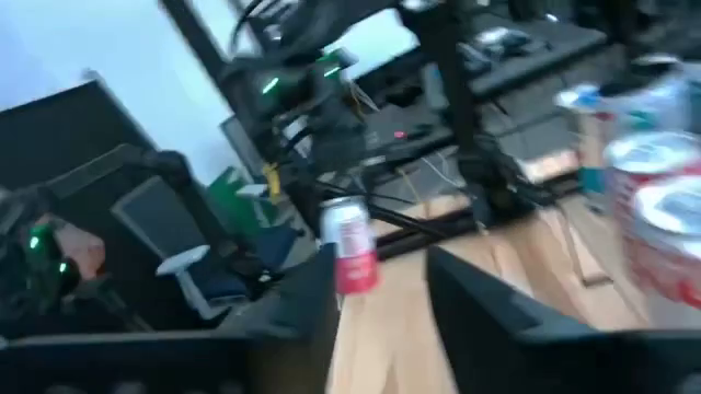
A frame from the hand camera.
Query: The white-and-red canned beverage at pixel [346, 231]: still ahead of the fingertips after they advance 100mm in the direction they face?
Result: yes
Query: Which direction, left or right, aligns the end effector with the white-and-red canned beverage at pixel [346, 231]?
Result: Left!
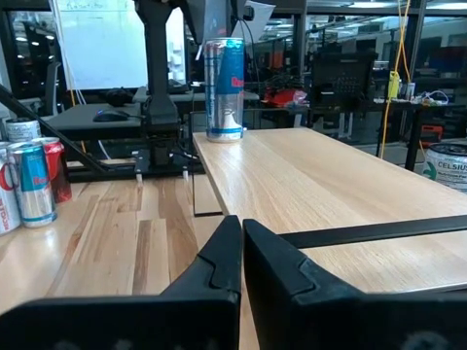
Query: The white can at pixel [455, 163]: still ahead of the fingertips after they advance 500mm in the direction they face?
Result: no
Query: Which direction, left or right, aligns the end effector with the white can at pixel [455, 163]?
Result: Right!
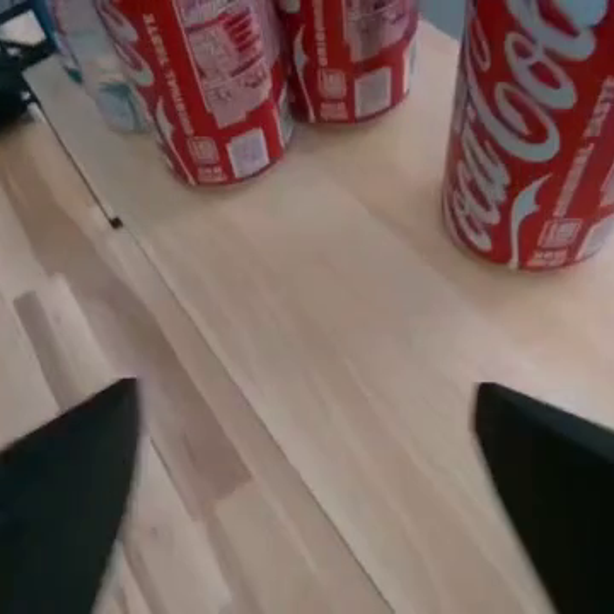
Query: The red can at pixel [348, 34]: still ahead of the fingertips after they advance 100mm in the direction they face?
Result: yes
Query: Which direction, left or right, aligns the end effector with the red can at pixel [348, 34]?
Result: Right!
